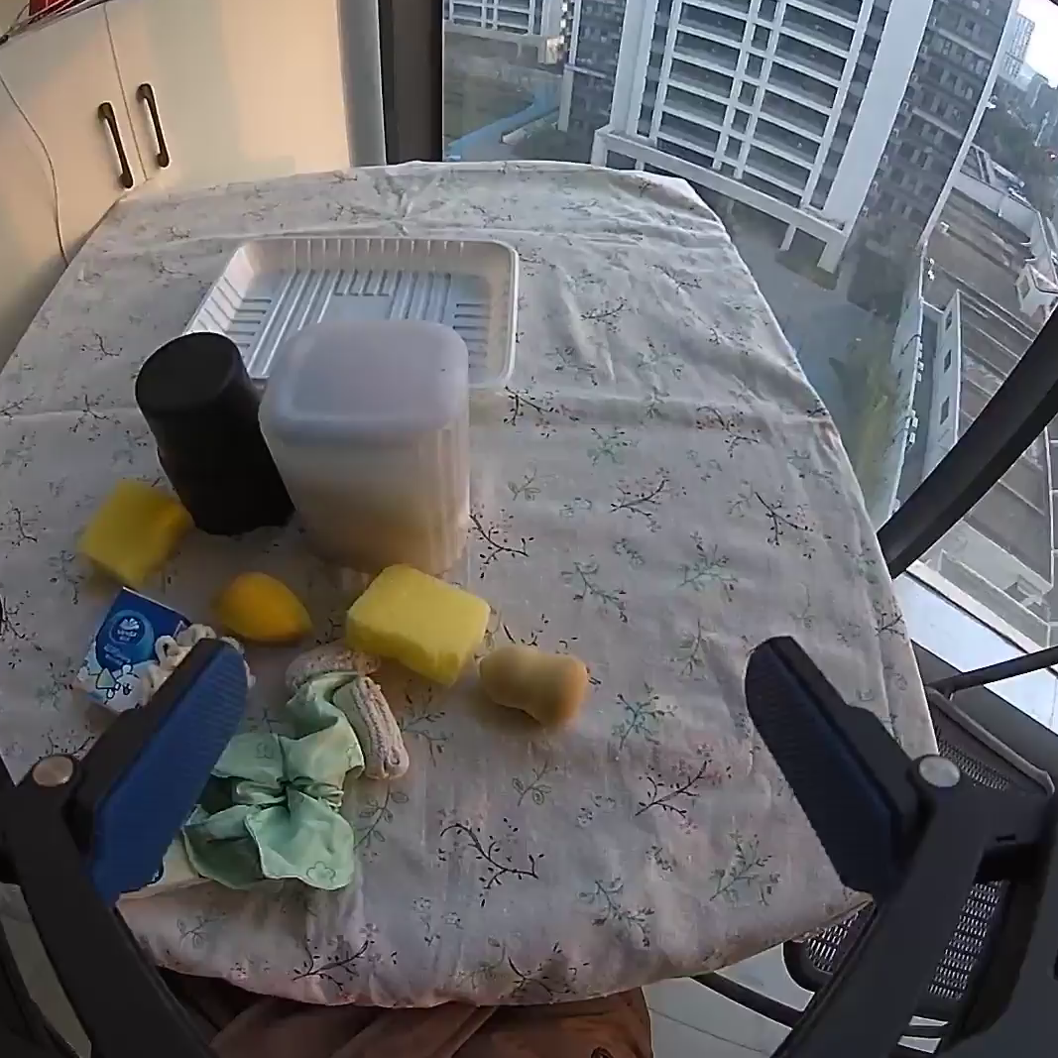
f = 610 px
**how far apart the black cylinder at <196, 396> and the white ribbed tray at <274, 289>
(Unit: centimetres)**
roughly 27.0 cm

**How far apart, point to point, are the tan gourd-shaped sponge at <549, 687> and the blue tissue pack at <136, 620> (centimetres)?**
roughly 24.8 cm

